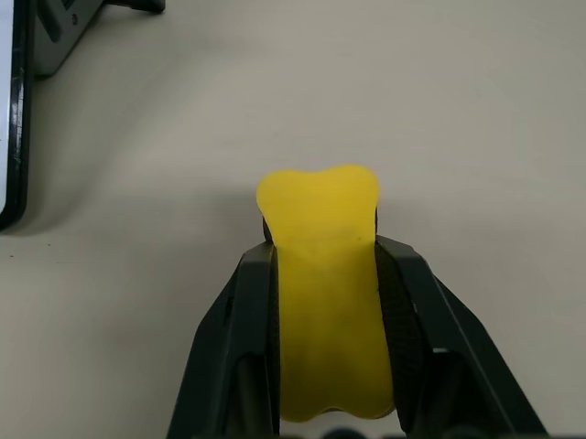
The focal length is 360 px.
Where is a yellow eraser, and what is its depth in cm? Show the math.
Location: (324, 273)
Endpoints: (316, 171), (332, 410)
Apparent size = √((332 - 316)² + (410 - 171)²) = 240 px
True size ≈ 6.1 cm
Distance from the camera = focal length × true size / apparent size = 360 × 6.1 / 240 = 9.2 cm
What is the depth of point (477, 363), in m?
0.060
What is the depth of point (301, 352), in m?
0.083
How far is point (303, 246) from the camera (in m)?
0.093
